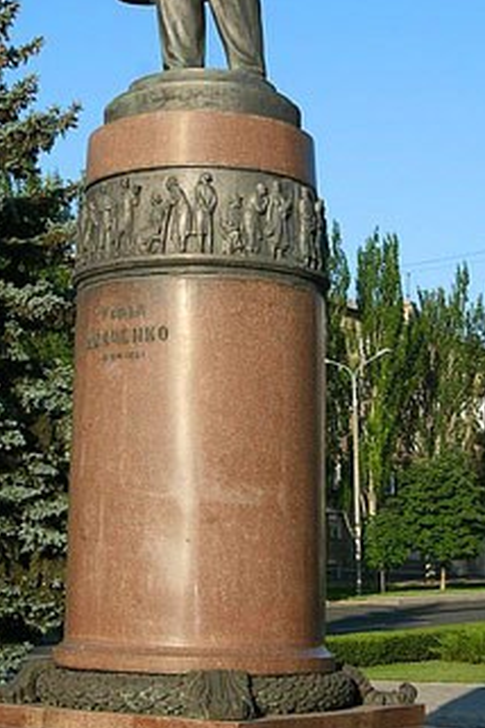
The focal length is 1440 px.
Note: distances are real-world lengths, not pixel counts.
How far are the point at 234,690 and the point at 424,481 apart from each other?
138 feet

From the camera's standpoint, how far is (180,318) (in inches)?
301

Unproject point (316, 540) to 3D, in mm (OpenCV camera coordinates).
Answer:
(396, 951, 7879)

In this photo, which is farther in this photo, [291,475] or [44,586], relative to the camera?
[44,586]

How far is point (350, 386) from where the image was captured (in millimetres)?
52157

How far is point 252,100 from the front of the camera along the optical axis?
806cm

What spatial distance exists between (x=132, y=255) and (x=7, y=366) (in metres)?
10.7

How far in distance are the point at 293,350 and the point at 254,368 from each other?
11.2 inches

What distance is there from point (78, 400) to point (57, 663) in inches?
55.8

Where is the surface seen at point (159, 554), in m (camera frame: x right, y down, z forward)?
(-0.43, 0.98, 7.48)

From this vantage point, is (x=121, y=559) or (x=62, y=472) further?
(x=62, y=472)

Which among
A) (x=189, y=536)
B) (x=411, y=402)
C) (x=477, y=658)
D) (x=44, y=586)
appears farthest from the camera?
(x=411, y=402)

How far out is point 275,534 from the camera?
7.60m

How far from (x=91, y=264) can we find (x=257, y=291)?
3.23 ft

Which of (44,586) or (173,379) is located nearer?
(173,379)

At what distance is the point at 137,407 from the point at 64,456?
1016cm

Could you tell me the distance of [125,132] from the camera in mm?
8076

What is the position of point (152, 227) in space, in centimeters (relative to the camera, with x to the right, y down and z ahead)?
(-49, -74, 779)

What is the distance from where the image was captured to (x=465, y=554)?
49.3 m

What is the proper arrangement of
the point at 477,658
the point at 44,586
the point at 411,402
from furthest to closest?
the point at 411,402
the point at 477,658
the point at 44,586

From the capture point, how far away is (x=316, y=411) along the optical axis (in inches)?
315

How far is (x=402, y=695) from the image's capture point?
7.84 metres

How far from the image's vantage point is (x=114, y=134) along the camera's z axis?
813 cm
